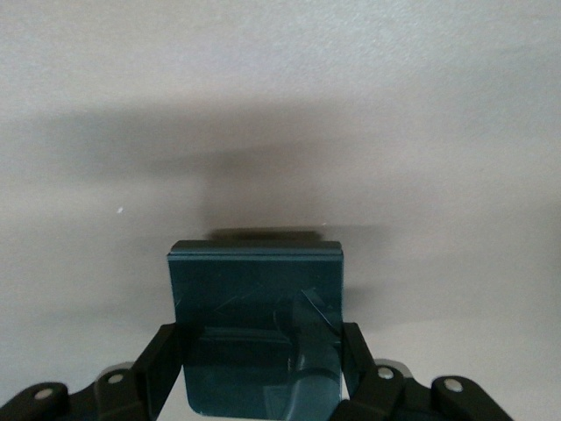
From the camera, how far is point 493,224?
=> 15.8 centimetres
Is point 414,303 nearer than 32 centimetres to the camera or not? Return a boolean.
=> True
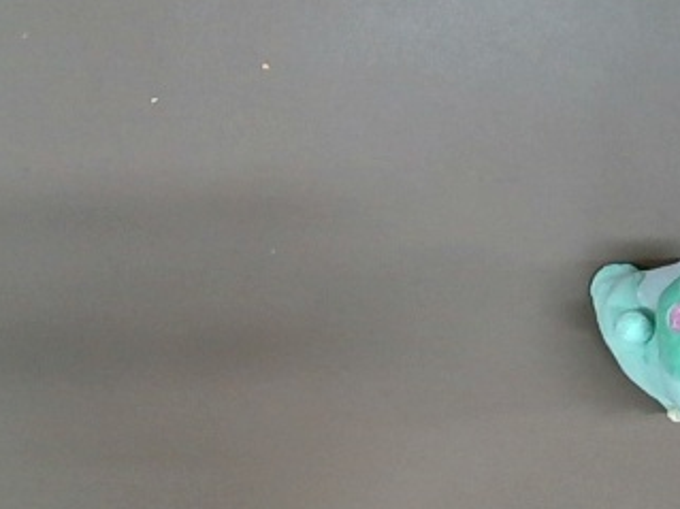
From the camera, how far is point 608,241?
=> 61.4 centimetres
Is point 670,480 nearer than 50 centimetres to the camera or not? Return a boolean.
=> False
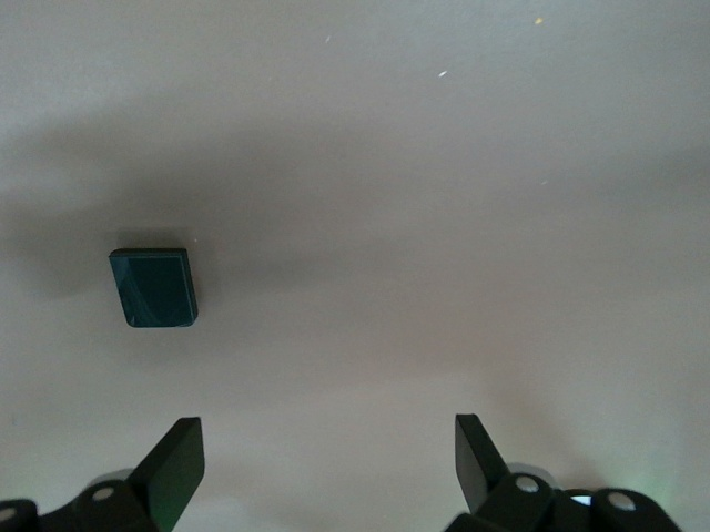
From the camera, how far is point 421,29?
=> 34.3 centimetres
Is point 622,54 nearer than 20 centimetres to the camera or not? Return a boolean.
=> False
